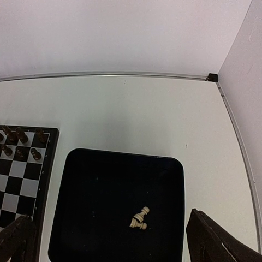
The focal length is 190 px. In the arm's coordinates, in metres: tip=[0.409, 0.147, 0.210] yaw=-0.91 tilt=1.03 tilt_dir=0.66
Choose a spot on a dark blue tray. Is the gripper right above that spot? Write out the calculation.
Dark blue tray: pixel (105, 181)
Going straight down, the gripper lands at: (111, 234)
Offset right in the picture ≈ -0.009 m
Offset up in the picture ≈ 0.093 m
Picture right, in the arm's axes = (cos(yaw), sin(yaw)) = (cos(-0.91), sin(-0.91)) = (0.614, -0.790)
Picture up, in the arm's axes = (-sin(yaw), cos(yaw)) = (0.790, 0.614)
Move = offset right × picture right + offset up × picture up = -0.009 × (0.614, -0.790) + 0.093 × (0.790, 0.614) = (0.068, 0.064) m
New position = tip + move = (0.409, 0.147) + (0.068, 0.064) = (0.477, 0.211) m
Length of the move = √(0.068² + 0.064²) = 0.093 m
Lined up (within 0.02 m)? 0.093 ≥ 0.02, so no
